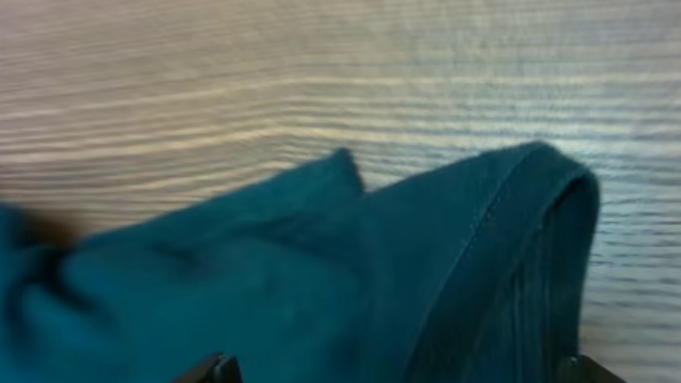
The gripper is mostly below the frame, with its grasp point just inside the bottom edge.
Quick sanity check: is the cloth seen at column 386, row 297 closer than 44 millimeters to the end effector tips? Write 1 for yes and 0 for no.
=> 0
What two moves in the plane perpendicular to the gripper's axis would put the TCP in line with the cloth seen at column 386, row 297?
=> left by 3 millimeters, down by 21 millimeters
